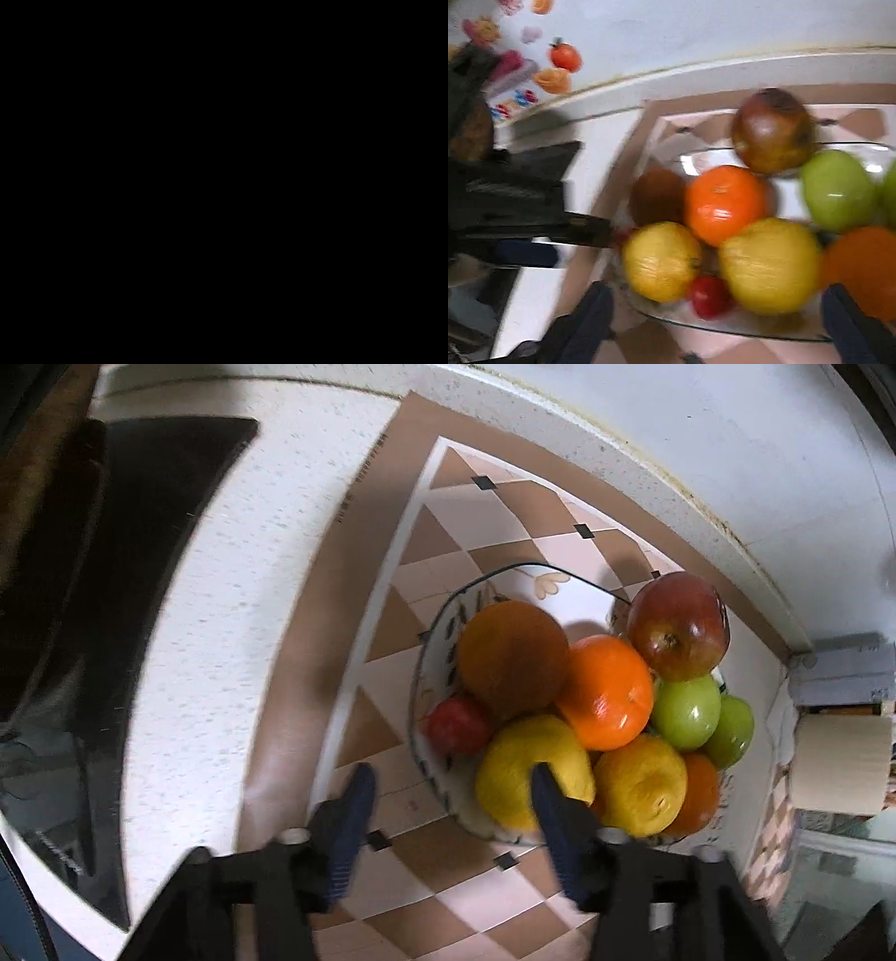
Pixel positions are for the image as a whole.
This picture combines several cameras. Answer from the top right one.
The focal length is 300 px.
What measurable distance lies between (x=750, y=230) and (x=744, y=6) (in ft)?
0.80

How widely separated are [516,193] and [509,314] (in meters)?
0.28

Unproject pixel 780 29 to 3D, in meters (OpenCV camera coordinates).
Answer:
(0.111, -0.169, 0.288)

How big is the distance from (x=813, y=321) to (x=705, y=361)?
8.5 cm

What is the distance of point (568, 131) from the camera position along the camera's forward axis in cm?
50.8

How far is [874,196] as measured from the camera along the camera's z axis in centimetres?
16.5

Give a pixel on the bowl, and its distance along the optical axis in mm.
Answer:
[758, 324], 174 mm

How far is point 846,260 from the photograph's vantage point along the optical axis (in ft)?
0.47

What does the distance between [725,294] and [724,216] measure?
5.2 cm

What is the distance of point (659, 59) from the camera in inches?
14.83

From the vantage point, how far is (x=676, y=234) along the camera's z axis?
202 mm

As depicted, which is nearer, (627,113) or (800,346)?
(800,346)

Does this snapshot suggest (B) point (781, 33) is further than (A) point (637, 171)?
No

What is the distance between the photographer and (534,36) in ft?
1.29

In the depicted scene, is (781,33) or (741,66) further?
(741,66)

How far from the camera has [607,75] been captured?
1.408ft

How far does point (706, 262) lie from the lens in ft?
0.70

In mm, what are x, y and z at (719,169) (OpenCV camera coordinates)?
(34, -9, 222)
